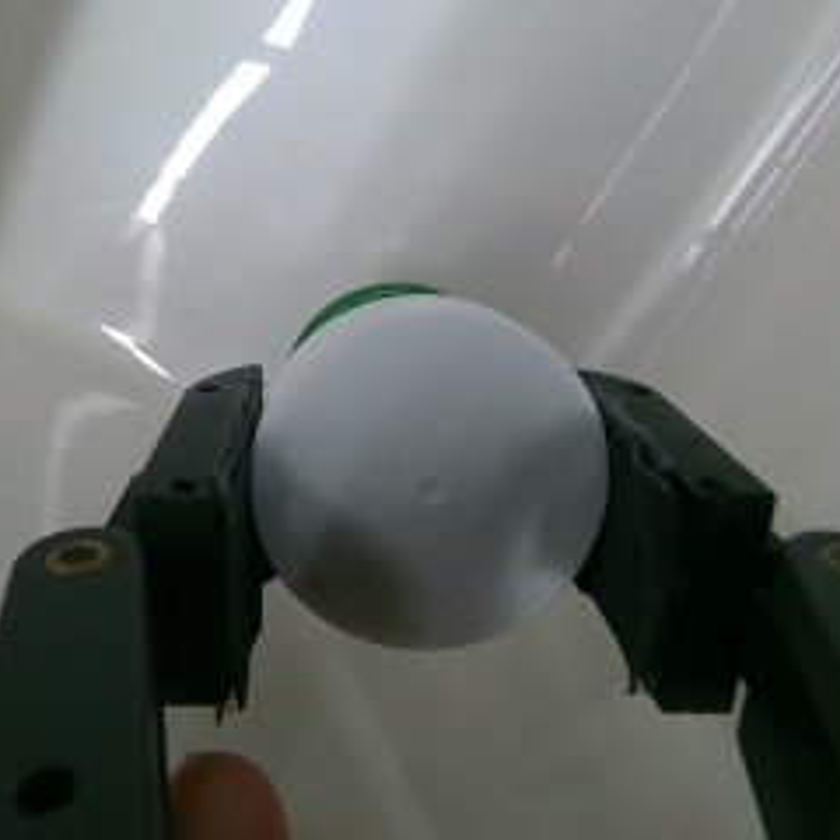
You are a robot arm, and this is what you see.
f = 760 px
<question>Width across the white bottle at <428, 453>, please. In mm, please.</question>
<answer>That'd be about 41 millimetres.</answer>
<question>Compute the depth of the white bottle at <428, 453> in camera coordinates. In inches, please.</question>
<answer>It's about 3 inches away.</answer>
